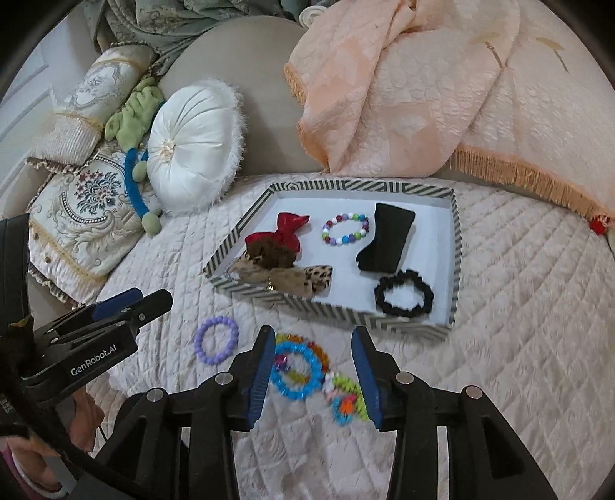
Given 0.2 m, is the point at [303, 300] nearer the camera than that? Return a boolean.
false
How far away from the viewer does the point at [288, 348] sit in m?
0.241
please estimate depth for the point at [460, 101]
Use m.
0.238
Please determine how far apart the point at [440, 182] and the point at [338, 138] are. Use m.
0.214
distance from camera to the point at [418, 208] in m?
0.332
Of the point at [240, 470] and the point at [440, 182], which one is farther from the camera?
point at [440, 182]
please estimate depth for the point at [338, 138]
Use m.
0.409
